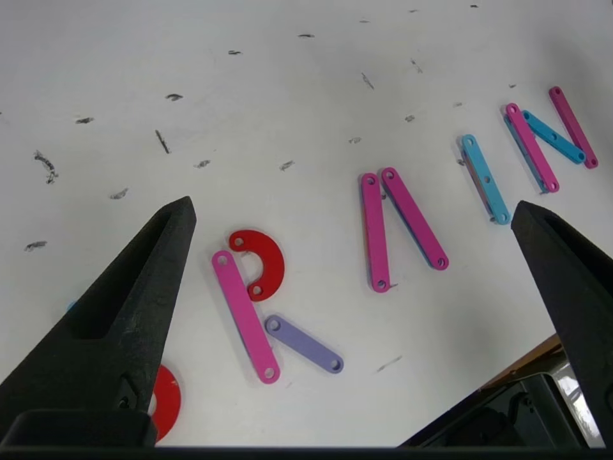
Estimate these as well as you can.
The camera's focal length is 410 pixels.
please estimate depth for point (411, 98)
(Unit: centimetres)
Around 50.4 cm.
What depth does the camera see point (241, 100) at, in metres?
Maybe 0.441 m.
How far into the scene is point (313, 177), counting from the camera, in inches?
17.5 in from the camera.
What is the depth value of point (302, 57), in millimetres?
Maybe 475 mm.
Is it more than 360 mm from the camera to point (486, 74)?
Yes.
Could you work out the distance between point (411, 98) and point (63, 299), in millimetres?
The distance is about 430 mm.
